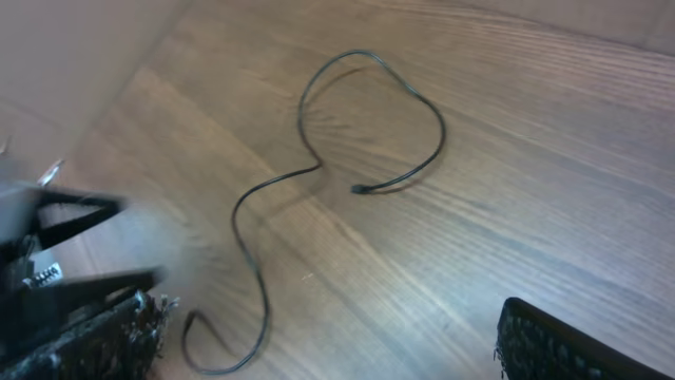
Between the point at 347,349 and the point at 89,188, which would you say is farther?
the point at 89,188

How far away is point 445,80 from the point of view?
489mm

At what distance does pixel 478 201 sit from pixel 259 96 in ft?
1.38

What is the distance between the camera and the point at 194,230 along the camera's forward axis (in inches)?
22.79

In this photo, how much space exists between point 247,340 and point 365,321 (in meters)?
0.17

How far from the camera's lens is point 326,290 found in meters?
0.45

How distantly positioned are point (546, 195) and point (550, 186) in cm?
1.2

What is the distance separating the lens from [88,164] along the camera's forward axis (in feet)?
2.56

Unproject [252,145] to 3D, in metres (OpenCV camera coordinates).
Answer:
(-0.142, -0.075, 0.594)

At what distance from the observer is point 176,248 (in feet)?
1.91

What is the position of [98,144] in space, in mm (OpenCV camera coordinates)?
(-550, -103, 792)

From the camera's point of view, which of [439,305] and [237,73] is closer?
[439,305]

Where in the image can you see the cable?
(235,212)

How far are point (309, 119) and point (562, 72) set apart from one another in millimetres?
357

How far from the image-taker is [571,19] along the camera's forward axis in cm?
43.3

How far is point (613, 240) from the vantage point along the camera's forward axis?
0.35 metres

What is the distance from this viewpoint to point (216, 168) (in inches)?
24.00

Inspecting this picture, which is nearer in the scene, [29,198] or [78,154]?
[29,198]
